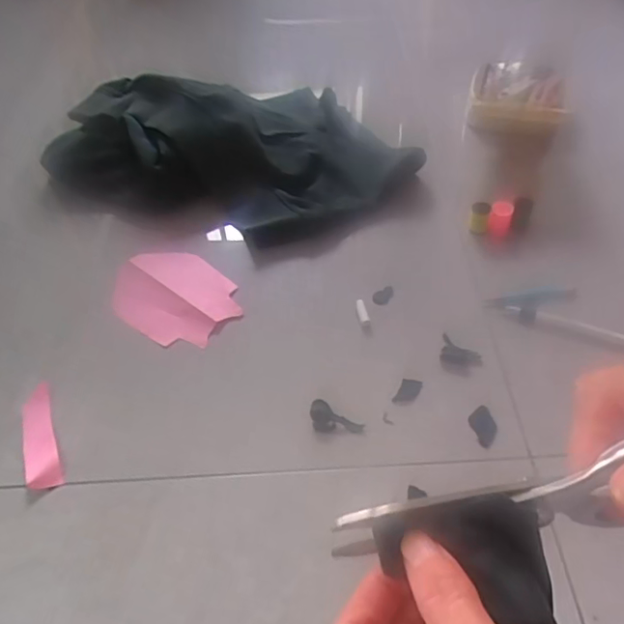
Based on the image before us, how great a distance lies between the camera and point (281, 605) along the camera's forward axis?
1.247 feet

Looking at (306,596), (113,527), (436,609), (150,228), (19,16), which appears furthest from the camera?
(19,16)

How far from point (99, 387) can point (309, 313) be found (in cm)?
21.0

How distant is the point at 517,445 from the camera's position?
1.473 feet

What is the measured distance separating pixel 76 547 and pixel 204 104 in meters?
0.487

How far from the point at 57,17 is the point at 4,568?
1.332 m

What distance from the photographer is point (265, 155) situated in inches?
25.76

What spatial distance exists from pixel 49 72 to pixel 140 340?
1234mm

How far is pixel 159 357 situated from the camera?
20.69 inches

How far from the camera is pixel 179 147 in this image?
2.075ft

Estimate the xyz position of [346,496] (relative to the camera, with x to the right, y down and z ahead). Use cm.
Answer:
(2.6, 14.2, 42.6)

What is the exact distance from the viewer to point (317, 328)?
0.538 metres

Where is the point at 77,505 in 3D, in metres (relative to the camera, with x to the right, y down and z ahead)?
(-0.183, 0.151, 0.432)

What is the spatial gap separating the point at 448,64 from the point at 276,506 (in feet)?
3.733

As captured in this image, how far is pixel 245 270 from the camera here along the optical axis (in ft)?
1.929

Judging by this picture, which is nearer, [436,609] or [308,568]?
[436,609]

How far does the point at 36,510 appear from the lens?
43.0cm

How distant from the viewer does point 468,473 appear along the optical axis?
1.432 ft

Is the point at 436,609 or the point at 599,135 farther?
the point at 599,135

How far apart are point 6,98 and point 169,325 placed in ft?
5.160

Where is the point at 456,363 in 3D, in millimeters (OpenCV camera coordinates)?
(131, 47, 503)

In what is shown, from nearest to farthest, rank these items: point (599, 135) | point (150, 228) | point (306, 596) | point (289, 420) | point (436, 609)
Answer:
1. point (436, 609)
2. point (306, 596)
3. point (289, 420)
4. point (150, 228)
5. point (599, 135)

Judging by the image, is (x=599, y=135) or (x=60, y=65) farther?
(x=60, y=65)
